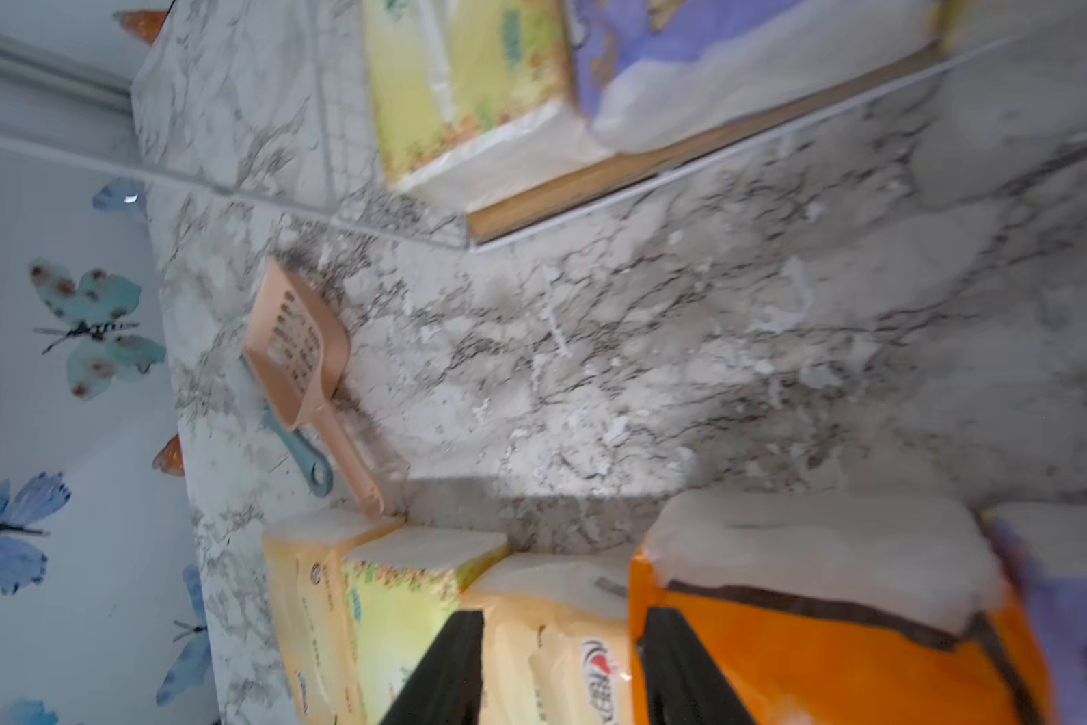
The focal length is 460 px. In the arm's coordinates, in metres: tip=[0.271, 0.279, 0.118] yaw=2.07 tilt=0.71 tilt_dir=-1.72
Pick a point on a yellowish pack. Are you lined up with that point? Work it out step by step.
Yellowish pack: pixel (304, 543)
Going straight down, the gripper lands at: (650, 554)
Error right in the picture ≈ -0.226 m
Error up in the picture ≈ -0.053 m, ignoring height (the point only appears above the landing spot because of the viewpoint)
Picture right, in the arm's axes = (cos(yaw), sin(yaw)) = (cos(2.07), sin(2.07)) = (-0.479, 0.878)
Picture up, in the arm's axes = (-sin(yaw), cos(yaw)) = (-0.878, -0.479)
Move = error right × picture right + error up × picture up = -0.226 × (-0.479, 0.878) + (-0.053) × (-0.878, -0.479) = (0.155, -0.173) m
Goal = tip + move = (0.271, 0.279) + (0.155, -0.173) = (0.426, 0.106) m
Length of the move = √(0.155² + (-0.173)²) = 0.232 m
Lined up (within 0.02 m)? 0.232 ≥ 0.02, so no
